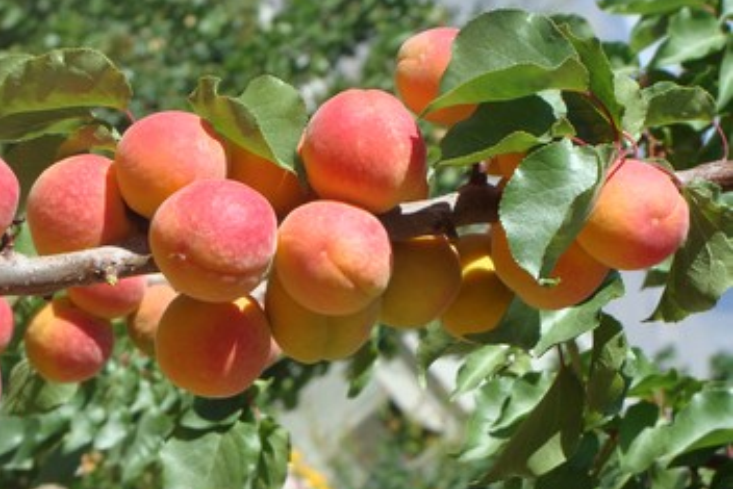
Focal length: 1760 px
How far are the cluster of apricot at (223, 246) and the green leaf at (42, 94) from each other? Tell me briefly.
Around 0.103 m.

Looking at the picture, what's the actual width of the red blushed apricot at (365, 150)? Tell me briefly.
Roughly 0.048 m.

Could you tell me how far apart the light green leaf at (509, 59) and the red blushed apricot at (365, 150) really are? Tell me briefly.
About 0.058 m, straight-line.

Depth to the cluster of apricot at (223, 246), please. Tell me briefly.
Roughly 0.584 m from the viewpoint.

